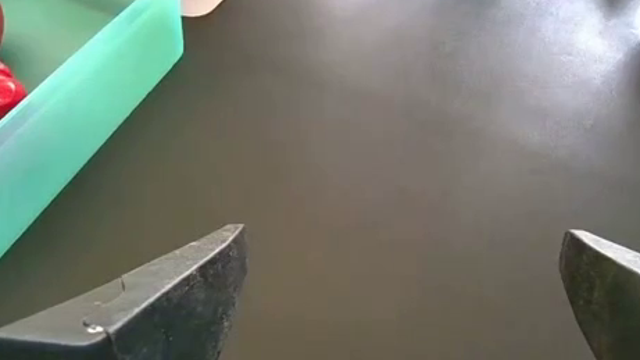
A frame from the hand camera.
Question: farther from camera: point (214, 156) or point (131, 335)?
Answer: Point (214, 156)

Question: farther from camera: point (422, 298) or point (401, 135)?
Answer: Point (401, 135)

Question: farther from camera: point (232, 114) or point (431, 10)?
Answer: Point (431, 10)

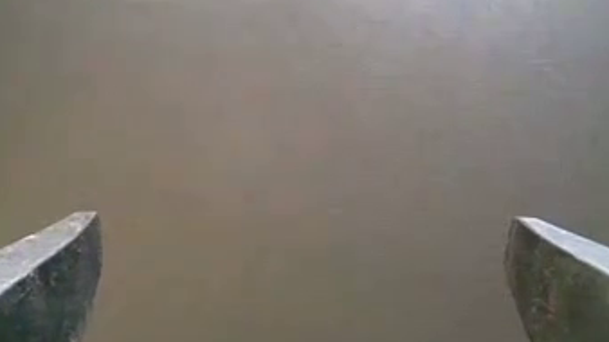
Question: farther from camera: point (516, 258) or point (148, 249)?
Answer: Point (148, 249)

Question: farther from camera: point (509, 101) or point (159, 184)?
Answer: Point (509, 101)

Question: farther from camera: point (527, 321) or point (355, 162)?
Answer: Point (355, 162)

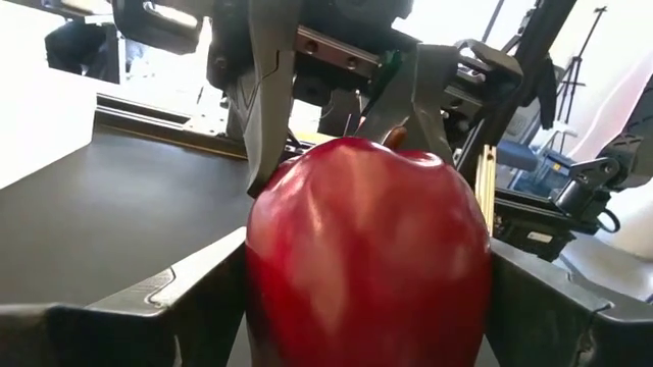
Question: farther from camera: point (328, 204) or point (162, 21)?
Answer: Point (162, 21)

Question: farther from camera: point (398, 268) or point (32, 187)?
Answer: Point (32, 187)

